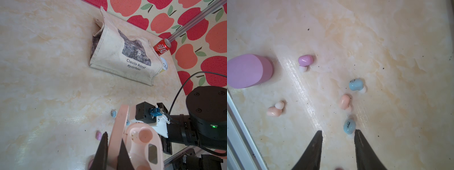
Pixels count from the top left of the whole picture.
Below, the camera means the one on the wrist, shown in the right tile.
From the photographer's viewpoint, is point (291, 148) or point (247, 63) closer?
point (247, 63)

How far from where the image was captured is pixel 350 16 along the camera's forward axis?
140 mm

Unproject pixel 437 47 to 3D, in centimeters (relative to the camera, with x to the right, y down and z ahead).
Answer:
(14.6, -5.3, 14.6)

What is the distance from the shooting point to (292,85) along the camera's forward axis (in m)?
0.15

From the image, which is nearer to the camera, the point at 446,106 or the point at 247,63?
the point at 247,63

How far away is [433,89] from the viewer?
154mm

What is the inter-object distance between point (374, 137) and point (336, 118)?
71 mm

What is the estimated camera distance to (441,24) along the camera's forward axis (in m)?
0.14

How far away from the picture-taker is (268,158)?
169 millimetres

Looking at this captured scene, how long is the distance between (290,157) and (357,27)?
0.760 feet

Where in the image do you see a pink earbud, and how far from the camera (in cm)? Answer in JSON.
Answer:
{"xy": [344, 101], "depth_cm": 15.0}

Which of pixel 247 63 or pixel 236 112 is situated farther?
pixel 236 112

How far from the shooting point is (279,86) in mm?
153

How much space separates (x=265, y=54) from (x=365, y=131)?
20.0cm

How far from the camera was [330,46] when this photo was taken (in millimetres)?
146

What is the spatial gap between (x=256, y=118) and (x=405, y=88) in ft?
0.82

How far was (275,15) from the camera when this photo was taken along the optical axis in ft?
0.46

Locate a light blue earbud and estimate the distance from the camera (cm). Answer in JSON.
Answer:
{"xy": [349, 126], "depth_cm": 14.7}

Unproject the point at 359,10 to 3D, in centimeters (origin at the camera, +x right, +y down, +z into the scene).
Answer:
(2.8, -10.4, 14.0)
